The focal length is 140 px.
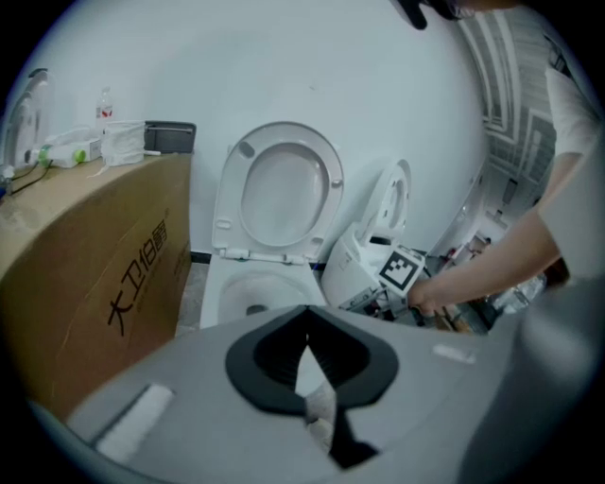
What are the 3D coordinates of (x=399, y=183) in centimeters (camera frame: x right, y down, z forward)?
(61.2, -33.8, 77.7)

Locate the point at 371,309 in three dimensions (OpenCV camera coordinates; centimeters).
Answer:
(13.2, 14.1, 24.2)

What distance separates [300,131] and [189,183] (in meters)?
0.532

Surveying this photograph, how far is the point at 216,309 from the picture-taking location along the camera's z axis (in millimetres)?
290

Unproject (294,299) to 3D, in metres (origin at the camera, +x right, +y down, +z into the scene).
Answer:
(-0.033, 0.235, 0.508)

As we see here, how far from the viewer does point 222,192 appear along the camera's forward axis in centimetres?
31.9

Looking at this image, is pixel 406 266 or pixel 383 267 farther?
pixel 383 267

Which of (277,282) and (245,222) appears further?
(277,282)

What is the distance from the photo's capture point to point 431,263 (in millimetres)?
2003

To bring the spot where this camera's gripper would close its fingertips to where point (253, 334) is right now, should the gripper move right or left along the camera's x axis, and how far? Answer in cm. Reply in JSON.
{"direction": "left", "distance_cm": 3.4}

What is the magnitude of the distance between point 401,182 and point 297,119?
28.15 inches

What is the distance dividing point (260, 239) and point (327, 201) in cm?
24.1

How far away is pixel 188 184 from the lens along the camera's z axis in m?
0.503

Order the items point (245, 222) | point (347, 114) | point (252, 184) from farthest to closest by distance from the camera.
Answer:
1. point (347, 114)
2. point (245, 222)
3. point (252, 184)

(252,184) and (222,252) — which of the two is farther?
(222,252)

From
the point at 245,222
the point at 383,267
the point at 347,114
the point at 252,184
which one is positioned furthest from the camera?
the point at 347,114

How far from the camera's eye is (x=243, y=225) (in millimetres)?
377

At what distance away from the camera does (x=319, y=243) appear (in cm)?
50.4

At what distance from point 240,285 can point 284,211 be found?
289 millimetres

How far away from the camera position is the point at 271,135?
297 millimetres

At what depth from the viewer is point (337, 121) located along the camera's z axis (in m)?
0.565

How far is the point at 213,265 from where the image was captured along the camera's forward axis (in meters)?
0.386

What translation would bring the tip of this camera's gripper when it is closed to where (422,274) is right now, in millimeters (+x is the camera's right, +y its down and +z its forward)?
(211, 17, 104)

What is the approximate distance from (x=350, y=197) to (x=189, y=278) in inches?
42.15

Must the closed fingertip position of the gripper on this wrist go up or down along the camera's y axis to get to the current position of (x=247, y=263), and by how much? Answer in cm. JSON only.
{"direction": "down", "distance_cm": 3.5}

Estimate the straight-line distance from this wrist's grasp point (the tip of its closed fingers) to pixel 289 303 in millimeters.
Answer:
455

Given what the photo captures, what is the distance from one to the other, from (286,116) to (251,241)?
0.539 meters
